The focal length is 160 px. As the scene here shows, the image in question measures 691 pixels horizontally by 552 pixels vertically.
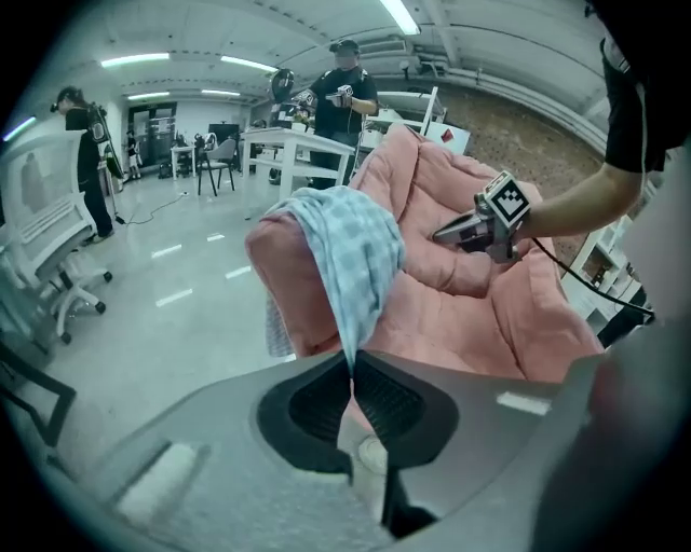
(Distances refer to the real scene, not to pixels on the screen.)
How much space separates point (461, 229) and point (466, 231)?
11mm

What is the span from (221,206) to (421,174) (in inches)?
84.32

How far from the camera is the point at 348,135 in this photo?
117.4cm

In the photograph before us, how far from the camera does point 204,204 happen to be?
61.87 inches

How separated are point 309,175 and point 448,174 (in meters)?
0.89

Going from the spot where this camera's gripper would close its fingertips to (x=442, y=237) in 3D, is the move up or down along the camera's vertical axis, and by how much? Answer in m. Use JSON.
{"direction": "up", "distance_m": 0.118}

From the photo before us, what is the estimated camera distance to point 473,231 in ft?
0.84

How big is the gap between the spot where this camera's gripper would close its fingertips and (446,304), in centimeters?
42.4

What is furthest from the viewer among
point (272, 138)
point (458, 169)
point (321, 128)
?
point (321, 128)

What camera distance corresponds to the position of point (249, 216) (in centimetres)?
148.1

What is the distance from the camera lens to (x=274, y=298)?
15.7cm

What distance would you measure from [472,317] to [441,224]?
0.32m

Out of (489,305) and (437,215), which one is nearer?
(489,305)

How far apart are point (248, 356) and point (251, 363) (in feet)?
0.11

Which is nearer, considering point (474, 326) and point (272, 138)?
point (474, 326)

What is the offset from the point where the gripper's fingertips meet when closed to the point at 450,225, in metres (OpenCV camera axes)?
(0.203, -0.145, 0.194)

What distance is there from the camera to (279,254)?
138 millimetres

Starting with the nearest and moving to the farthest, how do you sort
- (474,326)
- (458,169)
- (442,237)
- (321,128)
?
(442,237), (474,326), (458,169), (321,128)

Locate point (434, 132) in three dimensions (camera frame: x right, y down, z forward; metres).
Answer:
(1.090, -1.777, 1.587)

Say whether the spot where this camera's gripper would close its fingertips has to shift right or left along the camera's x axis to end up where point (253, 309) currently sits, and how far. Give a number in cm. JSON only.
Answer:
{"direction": "left", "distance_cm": 47.6}

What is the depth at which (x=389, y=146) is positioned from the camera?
0.43 metres

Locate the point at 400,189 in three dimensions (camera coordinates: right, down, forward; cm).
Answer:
(15.5, -24.9, 46.2)

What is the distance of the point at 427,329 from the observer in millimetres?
357

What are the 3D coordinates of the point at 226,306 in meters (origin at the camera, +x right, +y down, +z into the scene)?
(-0.606, 0.182, 0.682)

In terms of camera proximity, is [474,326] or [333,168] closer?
[474,326]

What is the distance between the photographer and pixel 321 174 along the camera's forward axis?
109.8cm

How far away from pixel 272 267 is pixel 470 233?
0.32m
